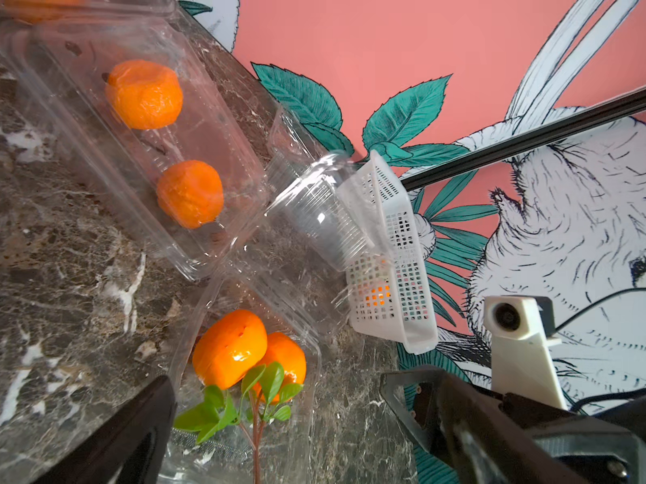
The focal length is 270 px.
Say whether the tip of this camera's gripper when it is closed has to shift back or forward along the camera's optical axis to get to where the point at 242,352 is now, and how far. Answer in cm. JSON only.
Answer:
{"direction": "forward", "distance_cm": 11.3}

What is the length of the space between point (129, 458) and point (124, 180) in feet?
0.699

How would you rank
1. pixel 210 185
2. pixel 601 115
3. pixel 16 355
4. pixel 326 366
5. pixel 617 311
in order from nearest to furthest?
pixel 16 355
pixel 210 185
pixel 326 366
pixel 617 311
pixel 601 115

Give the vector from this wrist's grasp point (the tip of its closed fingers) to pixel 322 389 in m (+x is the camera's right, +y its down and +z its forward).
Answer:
(0.005, 0.149, 0.299)

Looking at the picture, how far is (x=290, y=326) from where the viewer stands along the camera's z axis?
1.184 ft

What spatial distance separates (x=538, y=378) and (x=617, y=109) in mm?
737

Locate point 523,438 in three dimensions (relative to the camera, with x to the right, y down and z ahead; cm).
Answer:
(4.8, 4.5, 7.1)

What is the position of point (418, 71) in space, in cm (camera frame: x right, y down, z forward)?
(17.6, -29.7, 51.1)

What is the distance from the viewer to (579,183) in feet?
2.137

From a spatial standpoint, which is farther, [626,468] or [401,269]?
[401,269]

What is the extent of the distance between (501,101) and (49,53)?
73.7 centimetres

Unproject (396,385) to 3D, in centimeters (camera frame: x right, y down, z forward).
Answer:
(6.0, 11.3, 23.6)

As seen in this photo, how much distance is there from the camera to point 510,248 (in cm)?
69.2

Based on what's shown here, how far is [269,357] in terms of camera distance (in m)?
0.238

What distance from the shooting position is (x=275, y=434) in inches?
11.82

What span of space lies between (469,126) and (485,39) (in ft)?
0.694

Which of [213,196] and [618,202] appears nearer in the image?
[213,196]

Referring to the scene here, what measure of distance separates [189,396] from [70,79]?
26.0 cm

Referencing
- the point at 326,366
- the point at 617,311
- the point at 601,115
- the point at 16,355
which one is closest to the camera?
the point at 16,355

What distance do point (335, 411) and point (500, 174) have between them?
2.229 feet

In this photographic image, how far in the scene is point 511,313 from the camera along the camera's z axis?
8.95 inches

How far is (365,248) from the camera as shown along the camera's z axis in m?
0.503

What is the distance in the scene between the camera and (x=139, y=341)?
202mm

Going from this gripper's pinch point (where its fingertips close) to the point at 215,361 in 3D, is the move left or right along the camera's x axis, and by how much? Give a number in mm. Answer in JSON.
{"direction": "left", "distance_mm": 74}

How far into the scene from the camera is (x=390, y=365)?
2.063ft

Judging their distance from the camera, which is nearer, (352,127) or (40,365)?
(40,365)

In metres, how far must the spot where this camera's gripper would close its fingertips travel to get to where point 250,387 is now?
0.143
